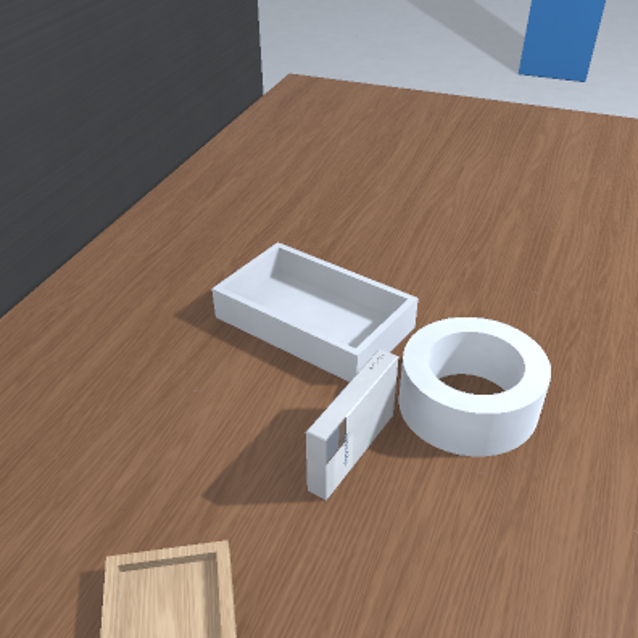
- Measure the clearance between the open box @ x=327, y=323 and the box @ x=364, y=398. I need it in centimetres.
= 3.2
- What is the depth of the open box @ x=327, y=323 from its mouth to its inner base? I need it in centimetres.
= 2.7
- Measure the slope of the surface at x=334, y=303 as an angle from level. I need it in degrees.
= 1
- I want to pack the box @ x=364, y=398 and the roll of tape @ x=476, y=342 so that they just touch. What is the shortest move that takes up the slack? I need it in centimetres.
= 0.8
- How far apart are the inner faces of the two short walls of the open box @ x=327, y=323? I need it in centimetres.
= 15.2
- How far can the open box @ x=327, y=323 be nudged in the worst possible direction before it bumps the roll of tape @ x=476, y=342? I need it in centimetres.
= 3.1
